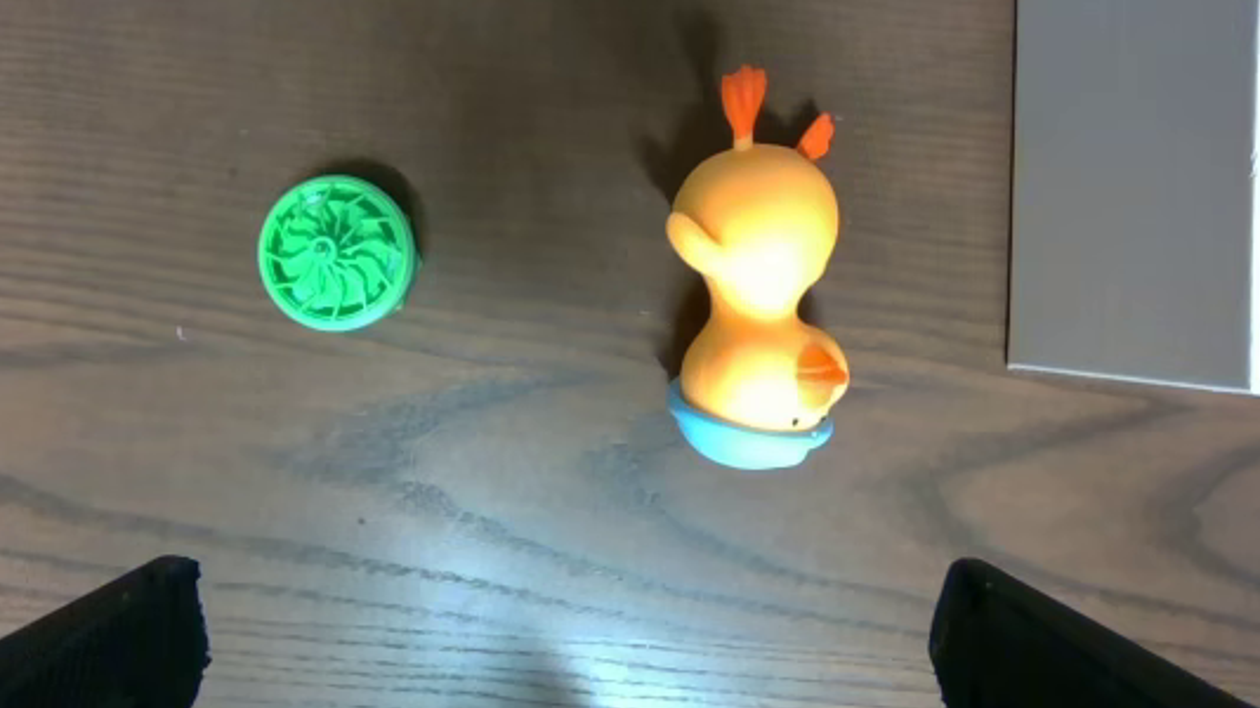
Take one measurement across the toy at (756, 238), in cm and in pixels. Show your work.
Actual span ≈ 12.3 cm
Opposite edges: (754, 69), (759, 468)
Span in the image = √((759 − 754)² + (468 − 69)²) = 399 px
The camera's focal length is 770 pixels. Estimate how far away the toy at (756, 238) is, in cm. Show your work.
Distance from the camera = focal length × actual span / span in the image = 770 × 12.3 / 399 = 23.7 cm
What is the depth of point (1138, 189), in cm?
22.7
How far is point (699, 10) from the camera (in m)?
0.279
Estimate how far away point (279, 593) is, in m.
0.281
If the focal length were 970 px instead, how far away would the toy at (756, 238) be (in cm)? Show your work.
Distance from the camera = focal length × actual span / span in the image = 970 × 12.3 / 399 = 29.9 cm
